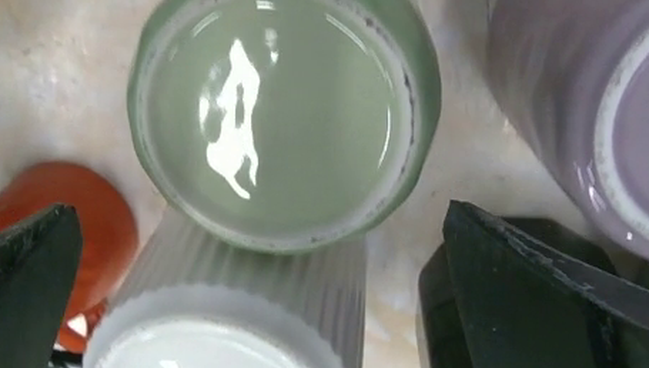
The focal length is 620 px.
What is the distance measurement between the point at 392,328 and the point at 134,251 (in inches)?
4.71

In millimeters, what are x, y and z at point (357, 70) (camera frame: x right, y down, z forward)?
(7, -27, 145)

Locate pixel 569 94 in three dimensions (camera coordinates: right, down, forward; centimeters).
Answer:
(5.9, -2.2, 15.2)

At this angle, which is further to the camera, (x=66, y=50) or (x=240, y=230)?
(x=66, y=50)

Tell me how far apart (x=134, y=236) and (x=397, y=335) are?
12.5 centimetres

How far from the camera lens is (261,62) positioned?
0.146 m

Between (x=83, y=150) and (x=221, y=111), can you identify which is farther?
(x=83, y=150)

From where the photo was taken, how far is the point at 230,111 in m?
0.152

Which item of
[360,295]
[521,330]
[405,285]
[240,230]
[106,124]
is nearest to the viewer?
[521,330]

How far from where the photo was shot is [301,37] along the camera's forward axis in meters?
0.143

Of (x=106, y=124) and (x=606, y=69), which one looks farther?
(x=106, y=124)

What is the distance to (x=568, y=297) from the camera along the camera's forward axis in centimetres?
9.2

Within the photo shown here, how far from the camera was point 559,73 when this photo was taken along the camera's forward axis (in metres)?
0.159

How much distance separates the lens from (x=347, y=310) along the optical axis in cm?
20.4

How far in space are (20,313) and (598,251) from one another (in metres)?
0.218

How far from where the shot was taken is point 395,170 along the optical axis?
0.508 feet

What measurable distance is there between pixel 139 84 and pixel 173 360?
78 millimetres

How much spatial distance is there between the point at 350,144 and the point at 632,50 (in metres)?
0.068

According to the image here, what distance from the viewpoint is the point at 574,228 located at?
0.844 feet

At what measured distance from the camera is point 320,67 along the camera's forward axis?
146 mm

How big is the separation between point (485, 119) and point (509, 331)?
140mm

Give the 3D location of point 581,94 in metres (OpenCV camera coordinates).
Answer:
(0.061, -0.021, 0.150)

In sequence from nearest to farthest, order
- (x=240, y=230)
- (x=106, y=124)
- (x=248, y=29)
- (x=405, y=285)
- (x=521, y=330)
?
(x=521, y=330) → (x=248, y=29) → (x=240, y=230) → (x=106, y=124) → (x=405, y=285)
